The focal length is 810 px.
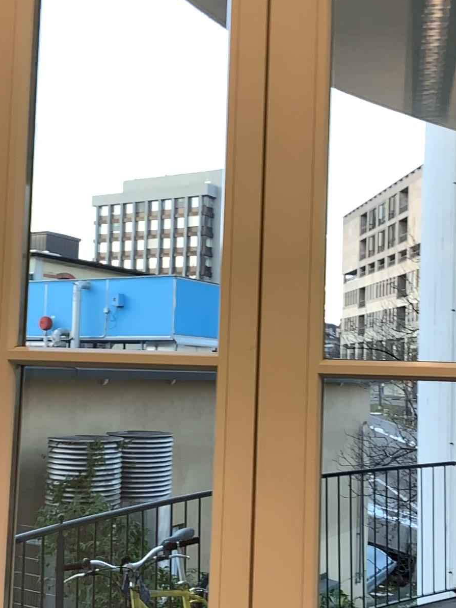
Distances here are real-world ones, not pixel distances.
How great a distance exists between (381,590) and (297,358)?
163 centimetres

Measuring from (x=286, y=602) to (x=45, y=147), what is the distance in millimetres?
1447

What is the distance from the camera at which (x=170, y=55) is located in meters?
3.26

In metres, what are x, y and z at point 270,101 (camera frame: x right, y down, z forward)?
(0.07, -0.33, 1.35)

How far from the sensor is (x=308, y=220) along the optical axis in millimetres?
1321

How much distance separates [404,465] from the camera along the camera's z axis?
2681 millimetres

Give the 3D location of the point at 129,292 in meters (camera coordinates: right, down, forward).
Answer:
(-0.35, -0.04, 2.88)

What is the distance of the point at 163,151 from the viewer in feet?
10.6

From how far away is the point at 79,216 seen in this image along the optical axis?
2.47 meters

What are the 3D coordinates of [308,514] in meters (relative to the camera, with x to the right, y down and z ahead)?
(0.13, 0.34, 1.29)

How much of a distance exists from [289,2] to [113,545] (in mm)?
1980

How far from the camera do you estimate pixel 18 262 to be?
146cm

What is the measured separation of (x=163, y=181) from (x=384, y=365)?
6.88 feet

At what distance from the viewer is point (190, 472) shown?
3525mm

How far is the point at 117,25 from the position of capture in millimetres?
2693

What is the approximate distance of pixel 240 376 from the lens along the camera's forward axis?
131 centimetres

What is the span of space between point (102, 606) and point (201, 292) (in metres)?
1.35

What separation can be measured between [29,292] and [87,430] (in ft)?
1.84
